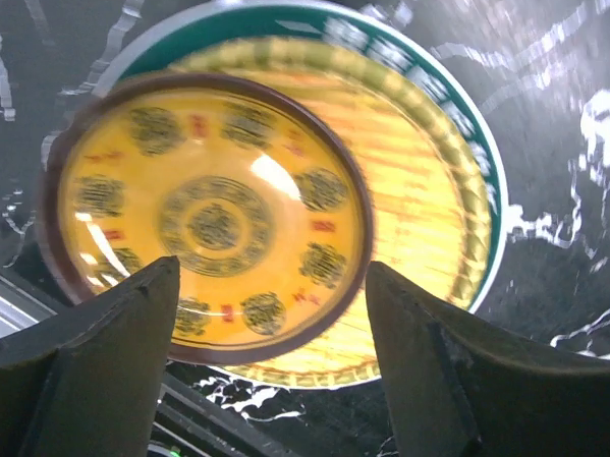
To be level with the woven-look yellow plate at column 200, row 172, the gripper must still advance 2.4in.
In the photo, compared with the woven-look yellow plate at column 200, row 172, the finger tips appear lower.
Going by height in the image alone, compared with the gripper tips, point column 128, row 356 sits lower.
